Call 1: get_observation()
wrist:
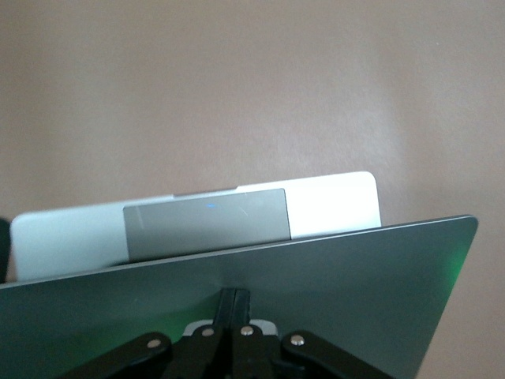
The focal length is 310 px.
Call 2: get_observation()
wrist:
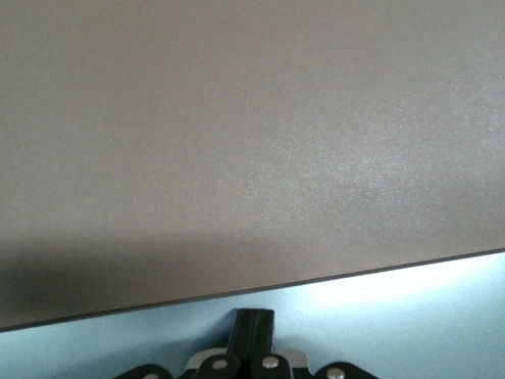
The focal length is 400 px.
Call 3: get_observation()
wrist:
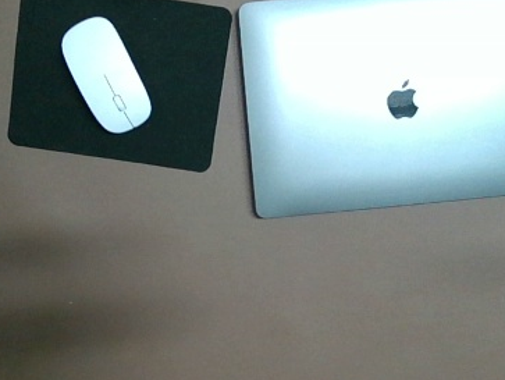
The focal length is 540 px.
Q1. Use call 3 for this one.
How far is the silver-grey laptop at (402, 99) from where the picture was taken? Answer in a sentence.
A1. The camera sees the silver-grey laptop at (402, 99) at a depth of 54.3 centimetres.

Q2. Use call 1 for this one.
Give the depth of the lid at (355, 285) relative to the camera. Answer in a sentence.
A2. From the lens, the lid at (355, 285) is about 17.5 centimetres away.

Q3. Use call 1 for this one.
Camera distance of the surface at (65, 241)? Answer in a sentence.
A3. Measured from the camera, the surface at (65, 241) is 24.1 centimetres away.

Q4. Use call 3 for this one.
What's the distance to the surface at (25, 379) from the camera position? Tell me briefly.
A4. The camera depth at the surface at (25, 379) is 55.7 centimetres.

